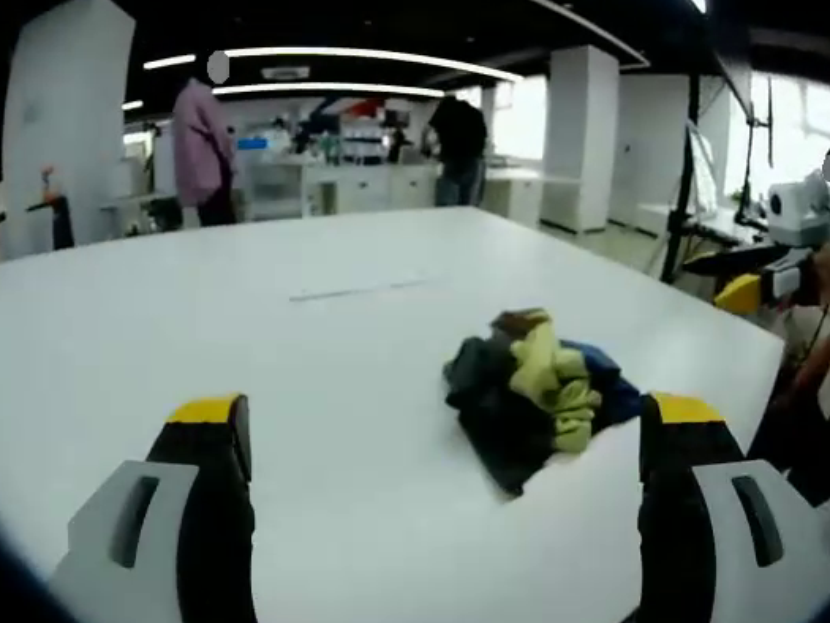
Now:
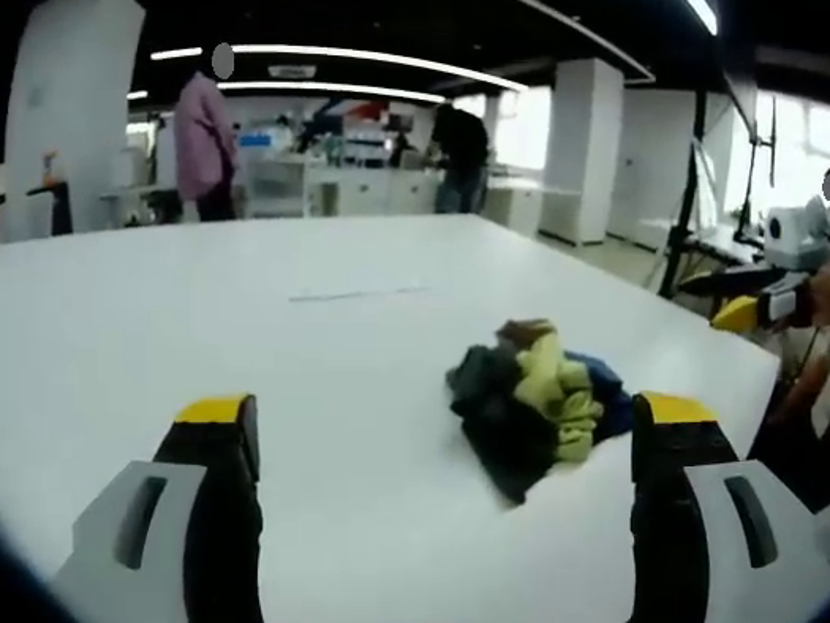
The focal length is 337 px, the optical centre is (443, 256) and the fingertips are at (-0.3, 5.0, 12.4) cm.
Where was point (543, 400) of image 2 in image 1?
[538, 391]
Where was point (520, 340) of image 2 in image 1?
[514, 331]
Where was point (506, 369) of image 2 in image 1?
[500, 360]
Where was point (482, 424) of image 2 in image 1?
[479, 416]
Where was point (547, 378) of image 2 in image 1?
[542, 368]
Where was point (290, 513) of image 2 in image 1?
[285, 509]
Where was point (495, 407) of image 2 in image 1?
[491, 398]
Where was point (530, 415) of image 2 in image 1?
[526, 405]
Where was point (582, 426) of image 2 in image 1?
[580, 415]
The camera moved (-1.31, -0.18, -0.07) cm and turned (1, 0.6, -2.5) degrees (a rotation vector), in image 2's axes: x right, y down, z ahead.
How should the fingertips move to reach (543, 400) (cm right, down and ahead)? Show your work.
Match in image 1: (538, 391)
Lens distortion: too large to triangulate
Depth by eye: about 27.0 cm
Right of the camera: about 8.9 cm
Down from the camera: about 12.9 cm
Offset = (right, down, depth) - fingertips = (8.9, 12.9, 27.0) - (-0.3, 5.0, 12.4) = (9.2, 7.9, 14.6) cm
Between the fingers? no
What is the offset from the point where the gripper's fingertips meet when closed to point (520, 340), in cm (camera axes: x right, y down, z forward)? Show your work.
Match in image 1: (514, 331)
Lens distortion: too large to triangulate
Depth by eye: about 34.7 cm
Right of the camera: about 8.4 cm
Down from the camera: about 9.1 cm
Offset = (right, down, depth) - fingertips = (8.4, 9.1, 34.7) - (-0.3, 5.0, 12.4) = (8.7, 4.1, 22.3) cm
Between the fingers? no
